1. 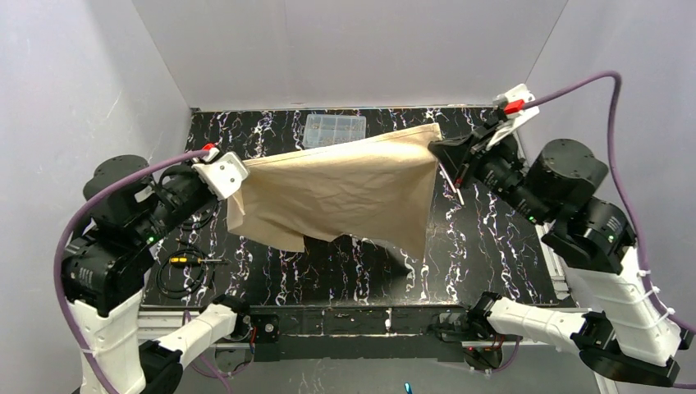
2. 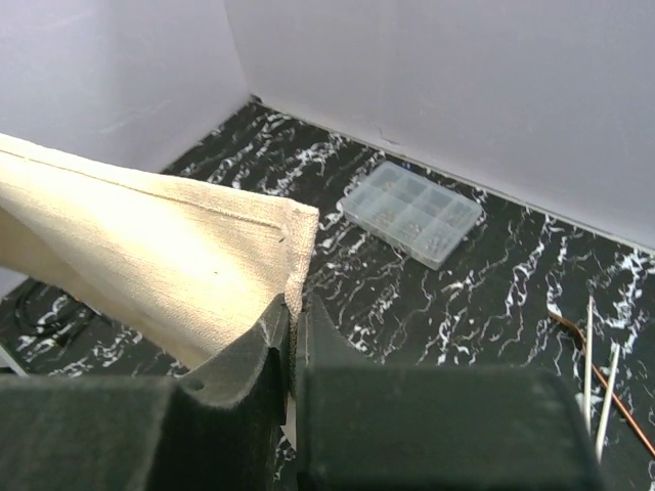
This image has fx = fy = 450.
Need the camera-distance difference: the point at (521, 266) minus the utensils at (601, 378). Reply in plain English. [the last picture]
Relative to the utensils at (601, 378), the point at (521, 266) is further back by 123 millimetres.
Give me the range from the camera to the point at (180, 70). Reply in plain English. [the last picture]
The estimated depth of the point at (180, 70) from the camera is 893 millimetres.
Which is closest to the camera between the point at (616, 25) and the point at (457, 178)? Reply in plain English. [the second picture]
Weighing the point at (616, 25) against the point at (457, 178) for camera distance, the nearer is the point at (616, 25).
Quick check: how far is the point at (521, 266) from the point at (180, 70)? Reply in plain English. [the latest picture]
Straight-line distance, the point at (521, 266) to the point at (180, 70): 743 millimetres.
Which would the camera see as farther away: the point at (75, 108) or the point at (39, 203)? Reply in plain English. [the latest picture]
Given the point at (75, 108) and the point at (39, 203), the farther one from the lens is the point at (75, 108).
